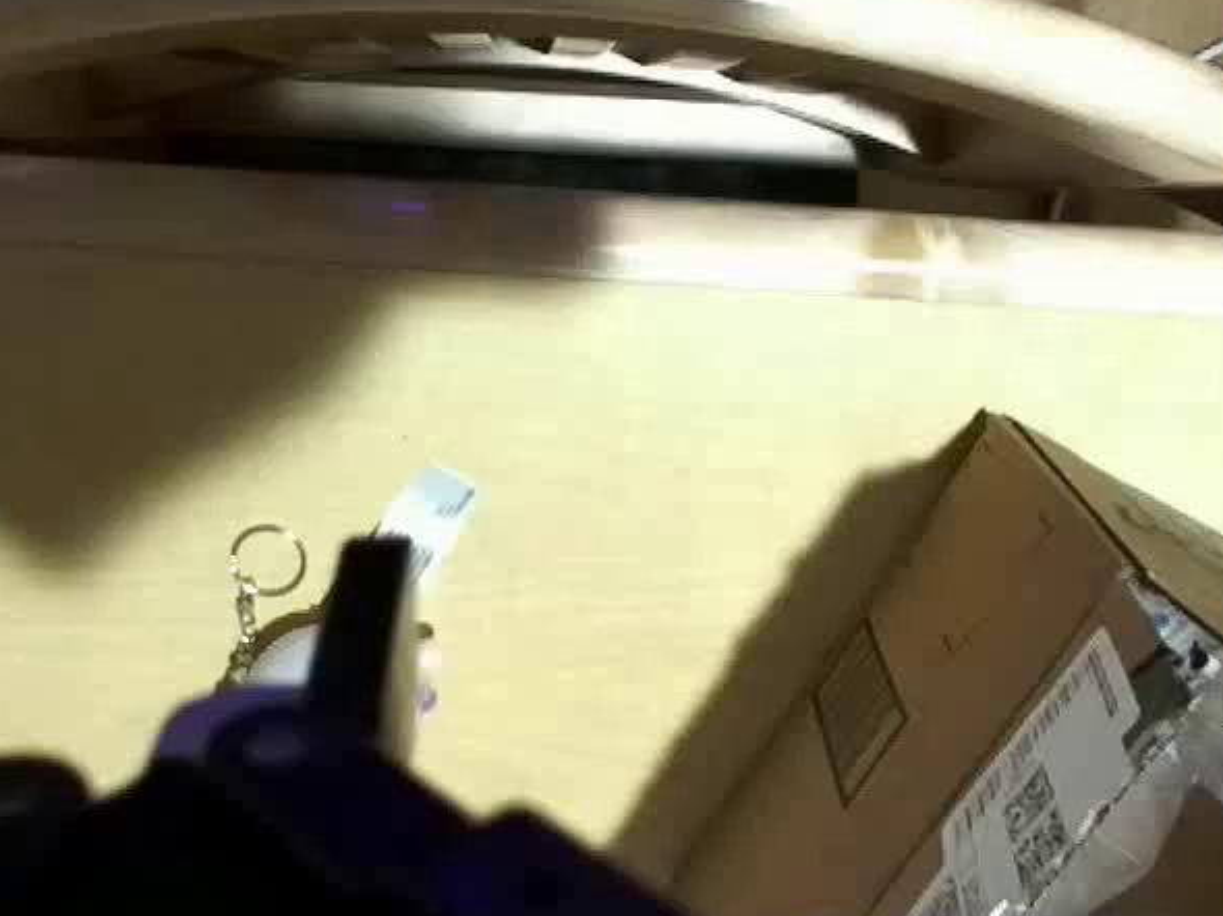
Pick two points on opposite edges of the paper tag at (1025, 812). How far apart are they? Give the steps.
Actual size ~ 7.1 cm
Opposite edges: (959, 897), (1128, 682)
Apparent size = sqrt((1128 - 959)**2 + (897 - 682)**2) = 273 px
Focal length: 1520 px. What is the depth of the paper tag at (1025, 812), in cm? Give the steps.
Depth = focal length * actual size / apparent size = 1520 * 7.1 / 273 = 39.5 cm
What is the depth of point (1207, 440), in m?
0.553
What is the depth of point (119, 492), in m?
0.552
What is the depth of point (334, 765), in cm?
11.2
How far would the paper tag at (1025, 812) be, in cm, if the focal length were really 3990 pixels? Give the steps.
Depth = focal length * actual size / apparent size = 3990 * 7.1 / 273 = 103.8 cm
